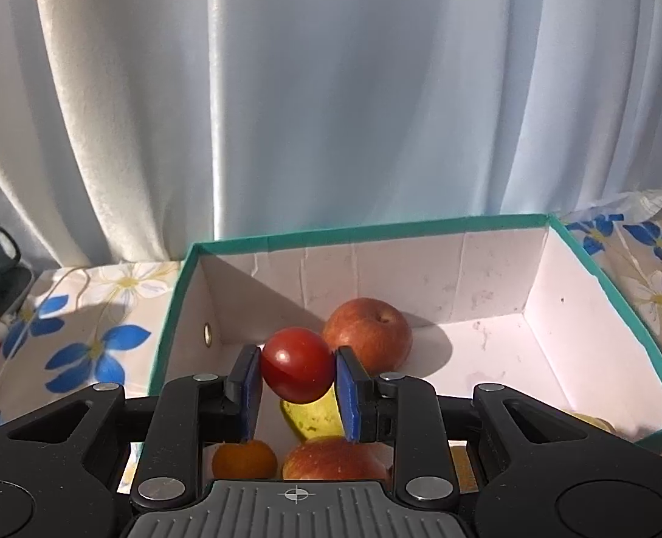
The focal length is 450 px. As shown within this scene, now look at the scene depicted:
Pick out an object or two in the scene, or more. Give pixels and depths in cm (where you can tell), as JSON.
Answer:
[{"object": "red cherry tomato", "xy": [297, 373], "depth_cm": 13.1}, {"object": "orange fruit", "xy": [244, 458], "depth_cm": 25.8}, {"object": "yellow-green fruit", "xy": [312, 414], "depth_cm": 26.7}, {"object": "teal box", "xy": [616, 284]}, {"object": "red apple", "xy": [370, 335], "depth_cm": 31.6}]

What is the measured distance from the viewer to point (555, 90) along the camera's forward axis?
433 millimetres

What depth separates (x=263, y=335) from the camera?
1.248ft

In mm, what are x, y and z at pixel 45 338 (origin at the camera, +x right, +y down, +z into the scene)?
(-284, 73, 388)

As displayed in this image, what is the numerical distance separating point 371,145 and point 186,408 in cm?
40.4

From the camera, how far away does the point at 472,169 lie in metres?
0.492

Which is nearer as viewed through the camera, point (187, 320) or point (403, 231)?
point (187, 320)

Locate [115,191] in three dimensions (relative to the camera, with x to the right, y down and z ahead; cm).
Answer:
(-21.2, -7.6, 40.8)

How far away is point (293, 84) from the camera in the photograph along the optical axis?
38.4 centimetres

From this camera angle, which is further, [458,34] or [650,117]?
[650,117]

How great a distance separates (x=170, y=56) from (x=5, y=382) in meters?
0.340

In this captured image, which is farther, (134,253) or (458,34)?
(134,253)

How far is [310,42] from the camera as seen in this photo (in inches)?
14.35

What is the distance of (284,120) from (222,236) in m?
0.138

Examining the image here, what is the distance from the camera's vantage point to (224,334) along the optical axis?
376 millimetres

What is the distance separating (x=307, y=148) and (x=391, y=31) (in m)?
0.140

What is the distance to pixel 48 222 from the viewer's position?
43.2 cm

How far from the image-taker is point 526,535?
0.169ft
